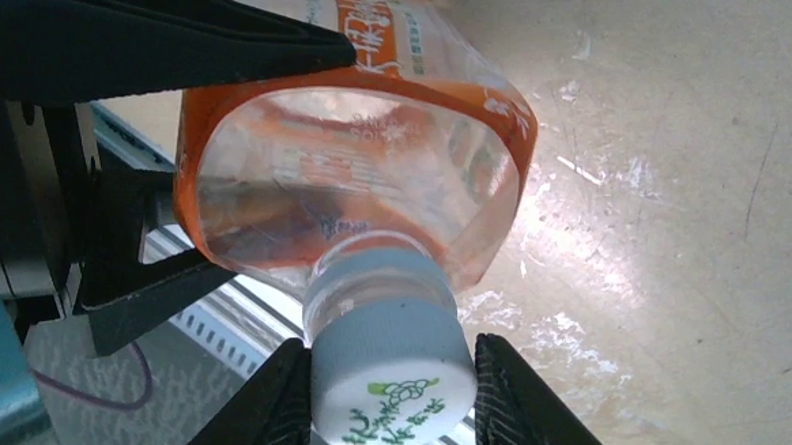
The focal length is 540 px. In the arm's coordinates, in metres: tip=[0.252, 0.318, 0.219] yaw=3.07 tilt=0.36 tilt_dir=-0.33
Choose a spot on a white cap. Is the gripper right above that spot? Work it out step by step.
White cap: pixel (393, 369)
Going straight down, the gripper lands at: (394, 363)
Error right in the image ~ 0.003 m
Error up in the image ~ 0.006 m
Image right, in the arm's axes = (cos(yaw), sin(yaw)) = (cos(3.07), sin(3.07)) = (-0.997, 0.072)
Image up, in the arm's axes = (-sin(yaw), cos(yaw)) = (-0.072, -0.997)
Move = error right * image right + error up * image up = 0.003 * (-0.997, 0.072) + 0.006 * (-0.072, -0.997) = (-0.003, -0.006) m
New position = tip + move = (0.252, 0.318) + (-0.003, -0.006) = (0.249, 0.312) m
Distance to move = sqrt((-0.003)**2 + (-0.006)**2) = 0.007 m
Lined up (within 0.02 m)? 0.007 < 0.02, so yes
